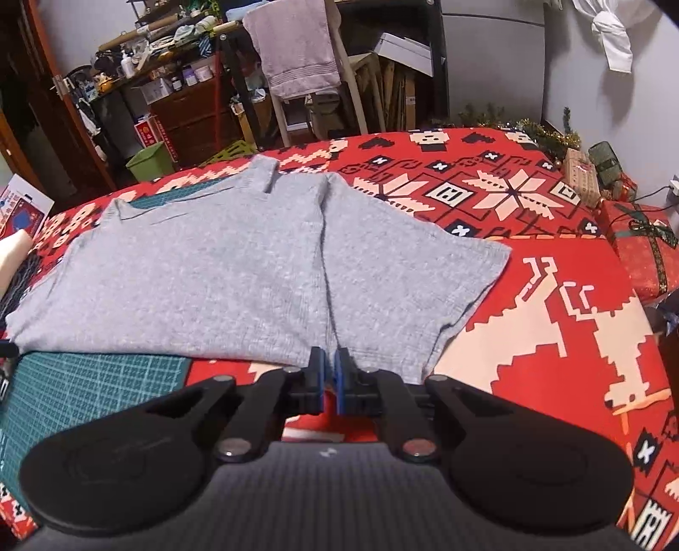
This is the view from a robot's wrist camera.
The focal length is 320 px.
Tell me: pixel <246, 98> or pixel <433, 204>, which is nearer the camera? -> pixel <433, 204>
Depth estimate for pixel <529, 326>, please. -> 0.164 metres
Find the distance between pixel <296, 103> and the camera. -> 1.641 metres
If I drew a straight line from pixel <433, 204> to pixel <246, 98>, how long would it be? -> 1.418 metres
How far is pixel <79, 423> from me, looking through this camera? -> 0.178 metres
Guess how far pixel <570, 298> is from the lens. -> 0.166 metres
